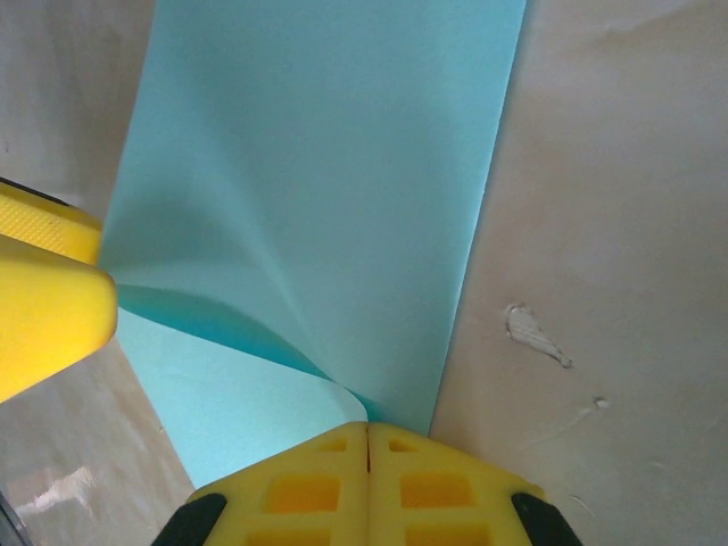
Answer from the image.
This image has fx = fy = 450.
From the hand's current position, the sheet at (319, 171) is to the left.
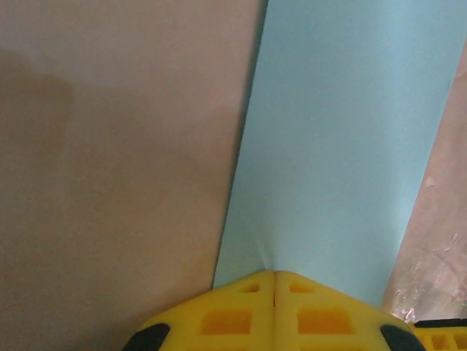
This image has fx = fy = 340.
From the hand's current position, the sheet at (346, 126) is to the right.
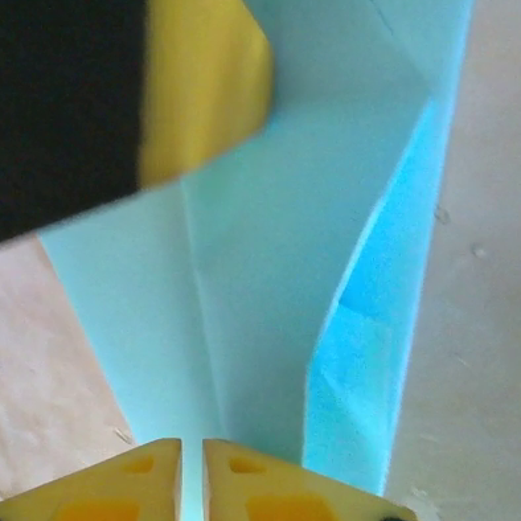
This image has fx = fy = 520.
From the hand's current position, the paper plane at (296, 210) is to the right.
